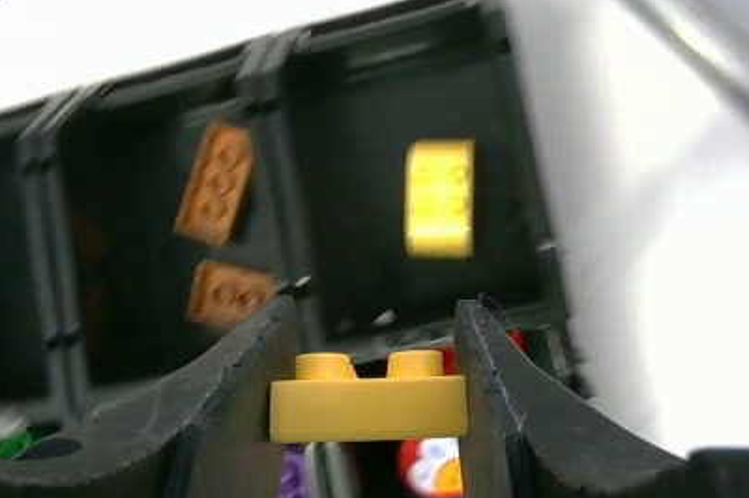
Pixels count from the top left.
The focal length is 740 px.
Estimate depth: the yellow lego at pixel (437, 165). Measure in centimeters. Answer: 38.5 cm
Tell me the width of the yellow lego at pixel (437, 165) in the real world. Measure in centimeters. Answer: 3.4 cm
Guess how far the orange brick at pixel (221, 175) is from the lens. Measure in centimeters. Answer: 41.7 cm
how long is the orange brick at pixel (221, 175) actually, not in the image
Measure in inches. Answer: 2.6 in
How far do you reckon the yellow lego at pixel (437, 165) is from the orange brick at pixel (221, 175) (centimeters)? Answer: 12.5 cm
